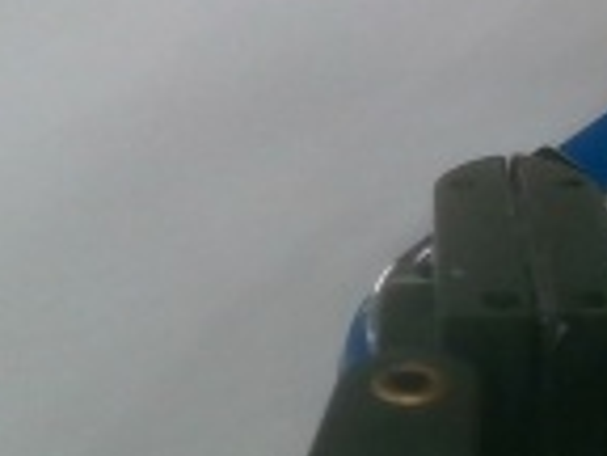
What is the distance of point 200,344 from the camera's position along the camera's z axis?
0.147 metres

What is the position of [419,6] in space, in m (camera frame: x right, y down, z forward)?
(0.025, -0.046, 0.189)

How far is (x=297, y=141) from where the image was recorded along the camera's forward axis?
0.558ft

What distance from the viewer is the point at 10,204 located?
0.554 feet

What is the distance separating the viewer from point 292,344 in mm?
145

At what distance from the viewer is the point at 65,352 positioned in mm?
149

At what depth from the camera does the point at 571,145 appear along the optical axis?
5.75 inches

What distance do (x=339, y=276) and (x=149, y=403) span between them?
0.035 m

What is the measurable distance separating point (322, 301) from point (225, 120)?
0.045 meters

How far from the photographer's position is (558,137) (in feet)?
0.540

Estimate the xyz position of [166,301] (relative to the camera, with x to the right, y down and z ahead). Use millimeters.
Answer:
(-21, 12, 152)

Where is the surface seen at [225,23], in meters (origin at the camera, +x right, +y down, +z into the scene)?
(-0.016, -0.043, 0.192)

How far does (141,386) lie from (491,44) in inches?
3.70

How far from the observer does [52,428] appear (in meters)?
0.142

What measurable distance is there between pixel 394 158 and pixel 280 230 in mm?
25

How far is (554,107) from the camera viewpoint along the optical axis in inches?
6.65
